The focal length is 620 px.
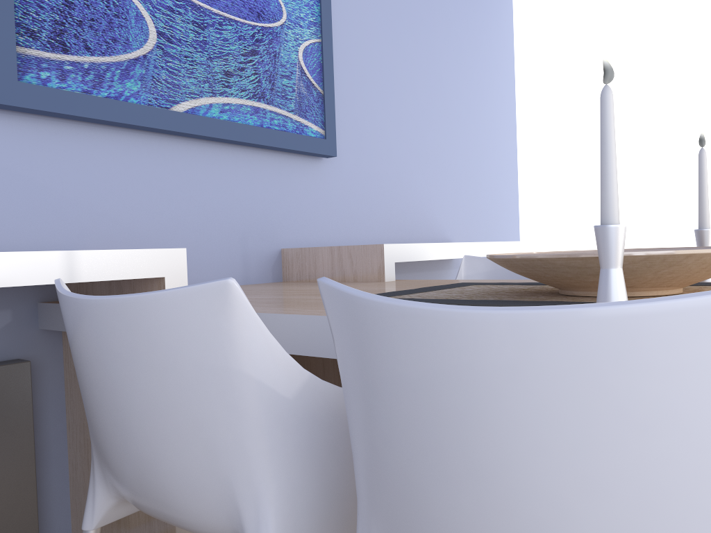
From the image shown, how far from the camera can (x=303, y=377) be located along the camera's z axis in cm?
84

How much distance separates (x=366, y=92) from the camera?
2.69m

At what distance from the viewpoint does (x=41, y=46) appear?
1.52 meters

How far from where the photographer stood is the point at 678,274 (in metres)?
1.00

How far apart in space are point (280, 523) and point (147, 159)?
1.32 meters

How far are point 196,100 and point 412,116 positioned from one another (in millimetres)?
1349

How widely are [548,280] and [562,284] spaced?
3cm

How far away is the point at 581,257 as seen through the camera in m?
0.98

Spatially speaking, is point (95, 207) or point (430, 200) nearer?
point (95, 207)

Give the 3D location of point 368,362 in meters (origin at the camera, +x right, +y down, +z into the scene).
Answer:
(0.01, 0.09, 0.59)

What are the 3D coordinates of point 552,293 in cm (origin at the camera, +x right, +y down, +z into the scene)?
(40, 5, 124)

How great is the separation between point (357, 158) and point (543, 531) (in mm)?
2250

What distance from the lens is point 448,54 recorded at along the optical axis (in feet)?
10.7

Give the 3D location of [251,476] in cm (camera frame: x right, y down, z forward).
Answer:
(-13, 27, 79)

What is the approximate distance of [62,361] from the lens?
1.61 metres

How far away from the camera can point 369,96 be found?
2.70m

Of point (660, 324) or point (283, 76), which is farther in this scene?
point (283, 76)

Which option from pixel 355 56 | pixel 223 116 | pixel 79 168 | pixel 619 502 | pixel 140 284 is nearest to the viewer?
pixel 619 502

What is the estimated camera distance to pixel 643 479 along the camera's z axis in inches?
17.6

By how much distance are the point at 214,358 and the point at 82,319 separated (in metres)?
0.22

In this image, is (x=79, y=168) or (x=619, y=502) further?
(x=79, y=168)

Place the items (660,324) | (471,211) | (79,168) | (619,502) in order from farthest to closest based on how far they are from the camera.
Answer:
(471,211)
(79,168)
(619,502)
(660,324)

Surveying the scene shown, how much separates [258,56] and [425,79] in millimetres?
1226
